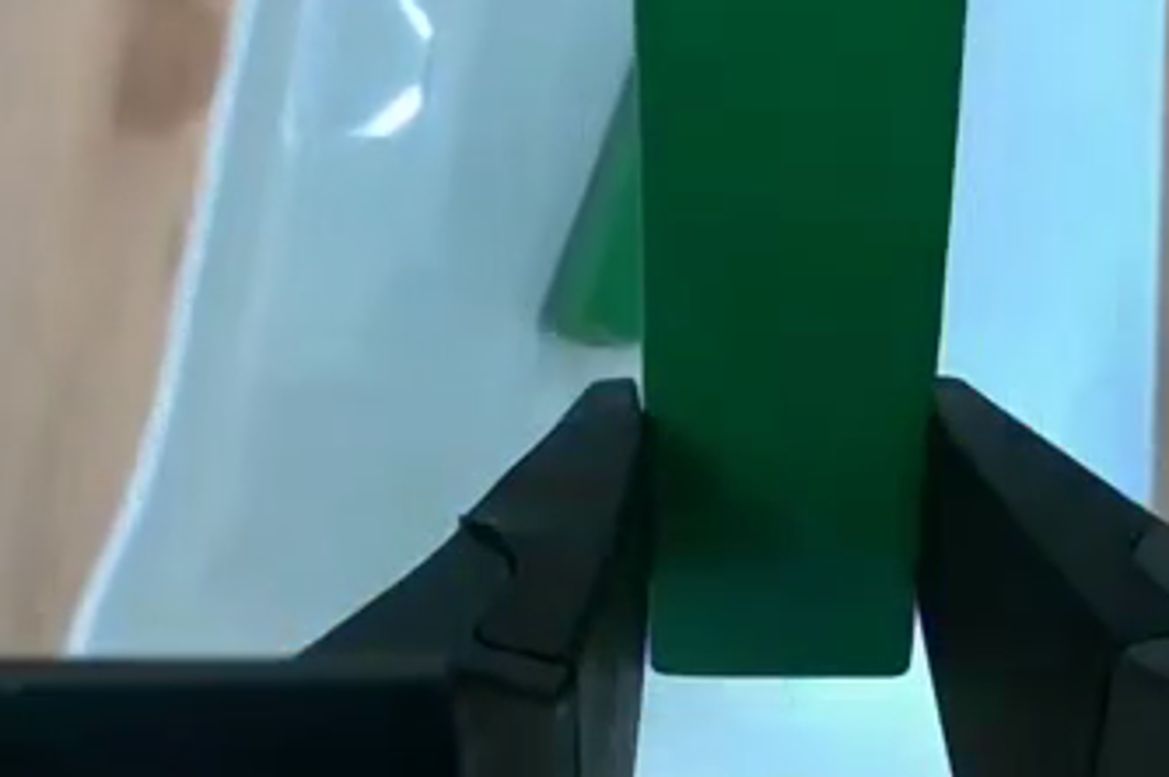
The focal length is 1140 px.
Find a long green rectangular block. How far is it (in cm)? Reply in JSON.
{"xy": [799, 236], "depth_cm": 8.9}
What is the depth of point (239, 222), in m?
0.20
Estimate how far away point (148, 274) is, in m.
0.20
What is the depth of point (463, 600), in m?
0.07
